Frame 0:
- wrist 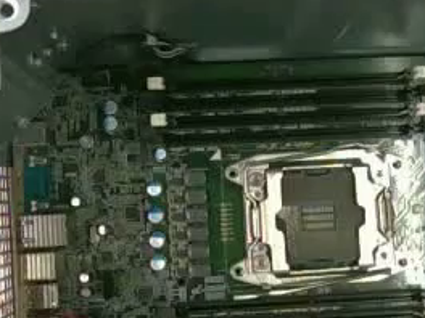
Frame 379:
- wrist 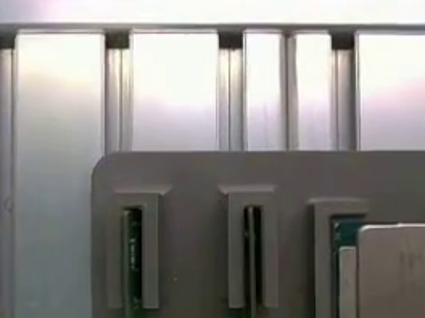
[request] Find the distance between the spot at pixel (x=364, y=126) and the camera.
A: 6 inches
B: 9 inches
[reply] B
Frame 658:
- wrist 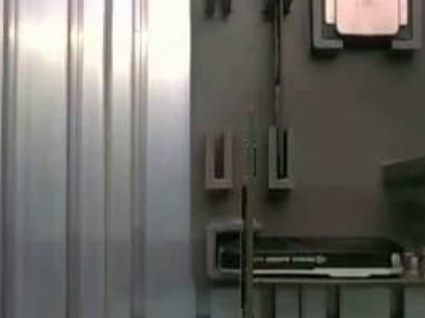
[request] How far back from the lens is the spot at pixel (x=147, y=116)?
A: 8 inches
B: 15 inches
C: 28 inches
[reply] B
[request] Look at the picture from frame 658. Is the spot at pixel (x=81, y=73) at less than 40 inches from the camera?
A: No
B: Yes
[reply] B
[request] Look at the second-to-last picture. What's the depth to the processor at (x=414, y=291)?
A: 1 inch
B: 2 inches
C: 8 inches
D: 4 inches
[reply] C
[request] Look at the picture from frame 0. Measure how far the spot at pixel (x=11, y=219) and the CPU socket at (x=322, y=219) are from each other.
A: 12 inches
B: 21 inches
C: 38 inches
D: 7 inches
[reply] D
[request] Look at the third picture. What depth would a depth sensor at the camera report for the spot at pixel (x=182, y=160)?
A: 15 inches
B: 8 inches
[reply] A
